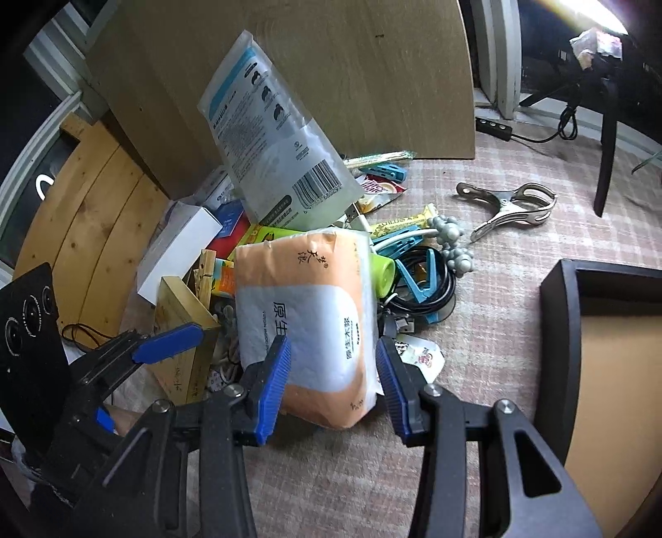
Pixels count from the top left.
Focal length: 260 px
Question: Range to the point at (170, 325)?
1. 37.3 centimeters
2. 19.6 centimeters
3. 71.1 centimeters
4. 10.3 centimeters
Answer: 2.

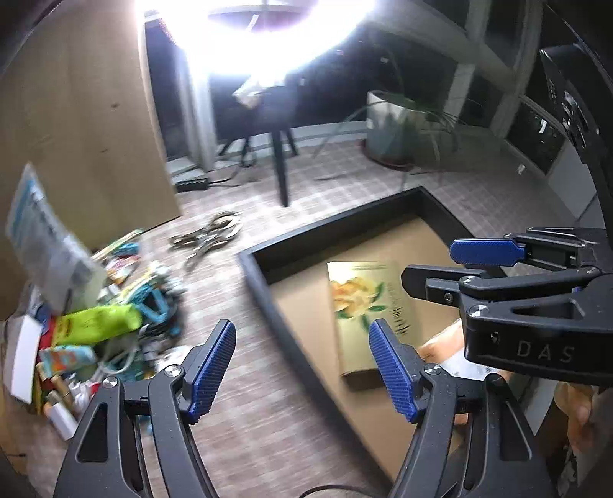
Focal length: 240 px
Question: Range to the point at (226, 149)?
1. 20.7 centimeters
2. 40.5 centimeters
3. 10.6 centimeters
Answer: 2.

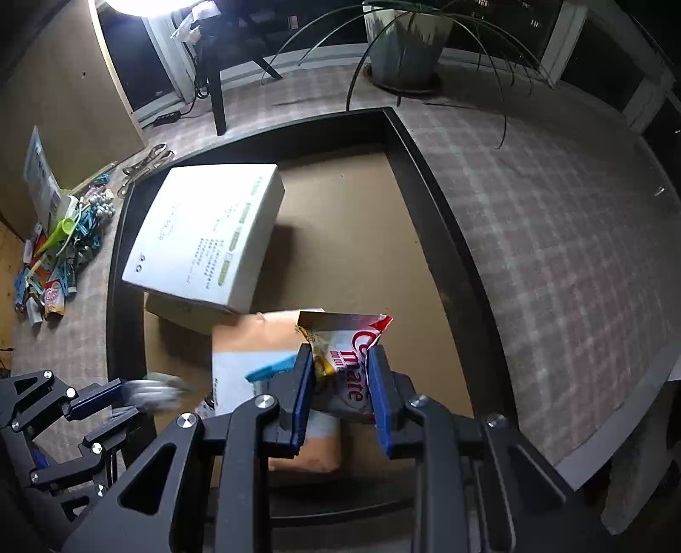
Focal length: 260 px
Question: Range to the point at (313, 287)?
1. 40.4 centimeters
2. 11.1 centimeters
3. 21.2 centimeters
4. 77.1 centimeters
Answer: 3.

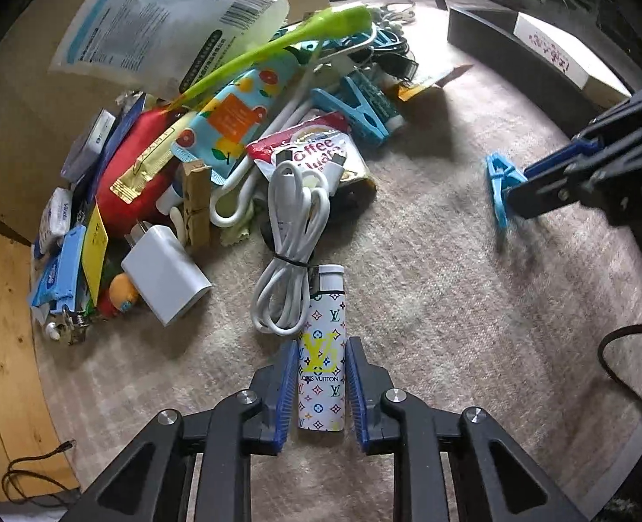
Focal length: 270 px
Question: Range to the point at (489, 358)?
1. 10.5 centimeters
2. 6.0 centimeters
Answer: 1.

